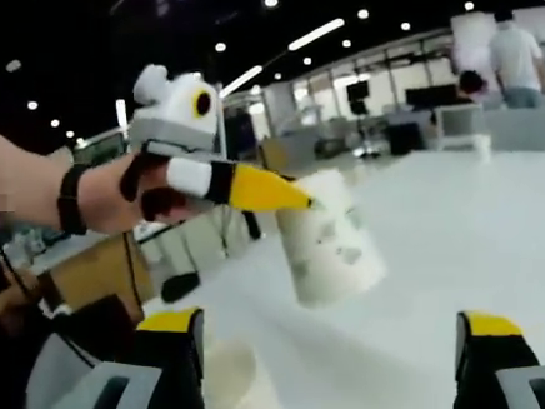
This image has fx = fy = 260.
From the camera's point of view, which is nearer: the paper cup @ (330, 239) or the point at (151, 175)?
paper cup @ (330, 239)

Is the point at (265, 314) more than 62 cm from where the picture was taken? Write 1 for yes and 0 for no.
0

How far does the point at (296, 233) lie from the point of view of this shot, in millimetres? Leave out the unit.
175

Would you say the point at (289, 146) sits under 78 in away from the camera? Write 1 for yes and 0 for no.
0

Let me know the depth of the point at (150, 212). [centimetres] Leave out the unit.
25.6

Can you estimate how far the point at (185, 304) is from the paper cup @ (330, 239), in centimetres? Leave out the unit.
42.3

